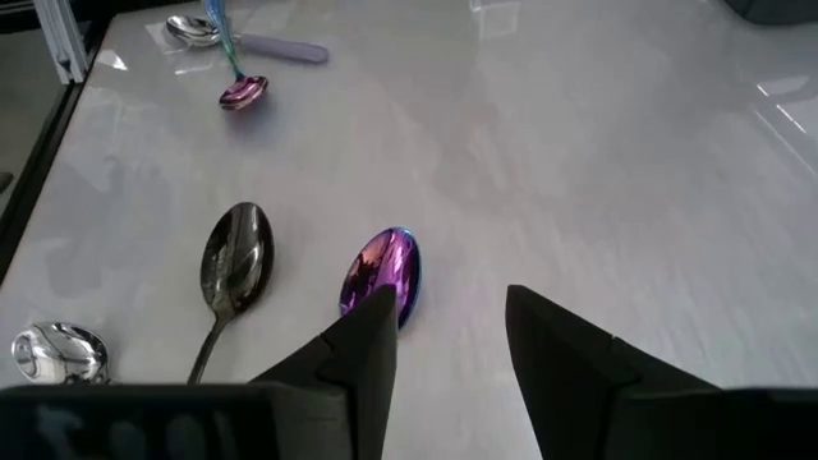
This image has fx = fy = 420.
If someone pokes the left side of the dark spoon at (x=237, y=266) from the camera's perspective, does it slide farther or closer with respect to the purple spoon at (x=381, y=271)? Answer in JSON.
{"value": "closer"}
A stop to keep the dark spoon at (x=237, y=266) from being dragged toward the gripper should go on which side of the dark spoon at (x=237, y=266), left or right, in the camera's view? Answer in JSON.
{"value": "right"}
